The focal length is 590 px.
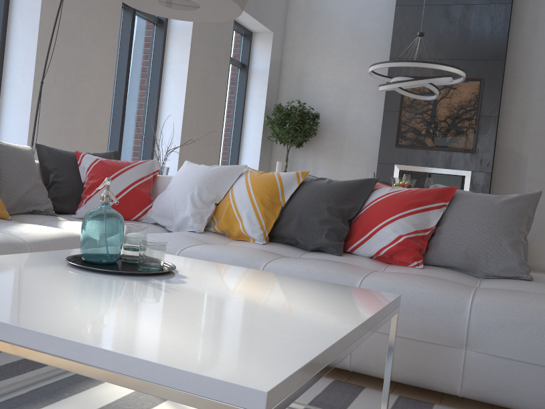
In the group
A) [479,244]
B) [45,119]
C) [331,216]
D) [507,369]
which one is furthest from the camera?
[45,119]

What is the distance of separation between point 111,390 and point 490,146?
22.7ft

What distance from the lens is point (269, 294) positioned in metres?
1.62

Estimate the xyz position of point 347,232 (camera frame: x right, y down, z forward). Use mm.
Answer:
(370, 141, 2962)

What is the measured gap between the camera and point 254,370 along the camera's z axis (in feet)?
3.13

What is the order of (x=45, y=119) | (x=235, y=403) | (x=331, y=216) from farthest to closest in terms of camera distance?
(x=45, y=119)
(x=331, y=216)
(x=235, y=403)

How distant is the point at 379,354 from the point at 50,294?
136 cm

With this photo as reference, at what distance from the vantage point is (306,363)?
1.03 m

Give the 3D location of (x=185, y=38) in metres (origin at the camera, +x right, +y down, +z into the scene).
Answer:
(-1.00, -1.91, 6.78)

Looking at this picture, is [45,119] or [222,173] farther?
[45,119]

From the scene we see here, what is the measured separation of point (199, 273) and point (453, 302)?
37.9 inches

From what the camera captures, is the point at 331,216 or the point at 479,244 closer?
the point at 479,244

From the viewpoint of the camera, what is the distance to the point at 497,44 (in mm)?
7811

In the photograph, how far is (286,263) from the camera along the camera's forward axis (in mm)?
2514

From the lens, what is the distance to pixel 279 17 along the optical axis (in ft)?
29.5

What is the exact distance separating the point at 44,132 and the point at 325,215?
2891mm

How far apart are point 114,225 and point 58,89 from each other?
354cm

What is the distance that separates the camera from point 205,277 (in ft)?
5.85

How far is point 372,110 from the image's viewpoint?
874cm

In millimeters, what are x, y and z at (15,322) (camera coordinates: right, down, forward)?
(-465, 214, 1063)

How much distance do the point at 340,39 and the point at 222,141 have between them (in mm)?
2350

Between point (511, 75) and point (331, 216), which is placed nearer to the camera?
point (331, 216)

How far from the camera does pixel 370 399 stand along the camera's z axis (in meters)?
2.16
